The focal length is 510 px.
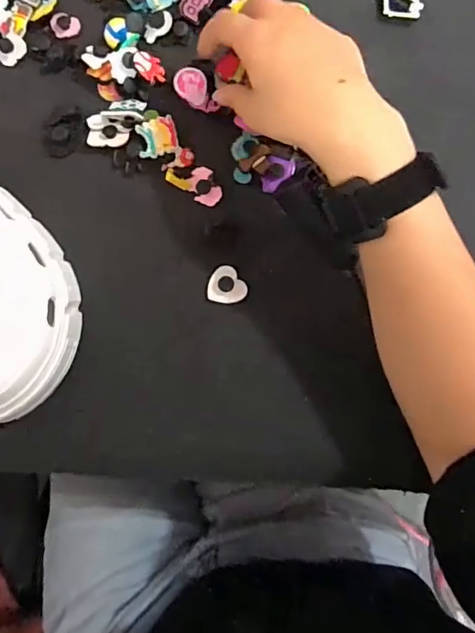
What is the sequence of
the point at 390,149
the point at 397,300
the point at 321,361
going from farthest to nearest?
the point at 321,361
the point at 397,300
the point at 390,149

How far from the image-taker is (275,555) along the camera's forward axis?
49.6 centimetres

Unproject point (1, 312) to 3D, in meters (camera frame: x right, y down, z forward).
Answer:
(-0.140, -0.003, 0.296)

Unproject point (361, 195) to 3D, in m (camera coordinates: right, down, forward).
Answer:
(0.068, -0.068, 0.275)

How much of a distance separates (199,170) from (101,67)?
0.113 metres

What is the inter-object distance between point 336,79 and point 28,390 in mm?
255

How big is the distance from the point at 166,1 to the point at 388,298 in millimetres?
289

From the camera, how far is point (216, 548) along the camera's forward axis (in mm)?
520

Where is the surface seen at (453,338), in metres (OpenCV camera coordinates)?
(0.123, 0.011, 0.299)

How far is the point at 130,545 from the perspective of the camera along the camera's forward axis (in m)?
0.541

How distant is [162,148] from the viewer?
370 mm

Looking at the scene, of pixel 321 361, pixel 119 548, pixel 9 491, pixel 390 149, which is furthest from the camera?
pixel 9 491

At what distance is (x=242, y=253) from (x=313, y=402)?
0.117 meters

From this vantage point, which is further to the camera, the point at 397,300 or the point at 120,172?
the point at 120,172

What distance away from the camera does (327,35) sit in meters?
0.293

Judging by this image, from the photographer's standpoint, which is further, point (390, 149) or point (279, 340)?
point (279, 340)

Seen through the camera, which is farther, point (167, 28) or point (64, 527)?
point (64, 527)

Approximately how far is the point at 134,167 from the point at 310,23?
0.534ft

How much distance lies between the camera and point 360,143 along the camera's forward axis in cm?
27.1

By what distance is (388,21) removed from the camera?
1.275 feet

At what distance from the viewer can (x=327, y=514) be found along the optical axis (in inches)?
20.37

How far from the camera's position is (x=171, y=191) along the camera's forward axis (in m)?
0.375

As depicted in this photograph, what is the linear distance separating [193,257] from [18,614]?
567mm
